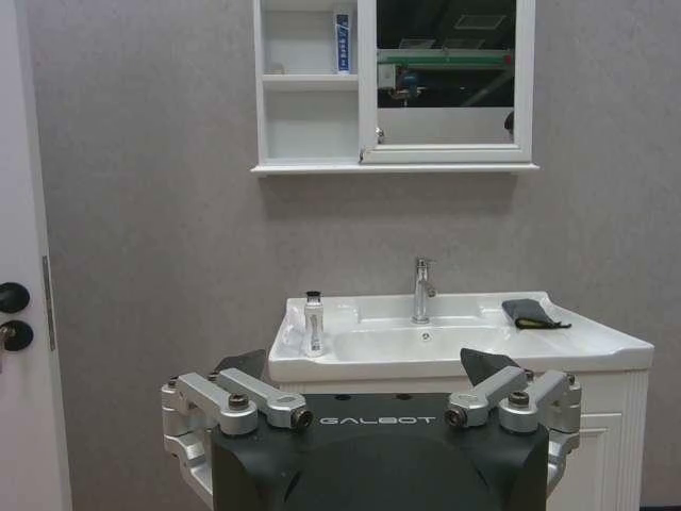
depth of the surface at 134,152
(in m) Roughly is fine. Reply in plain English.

I'd say 1.2 meters.

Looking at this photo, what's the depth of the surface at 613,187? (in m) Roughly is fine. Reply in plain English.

Around 1.3 meters.

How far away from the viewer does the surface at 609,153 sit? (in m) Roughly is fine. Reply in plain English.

Roughly 1.3 meters from the viewpoint.

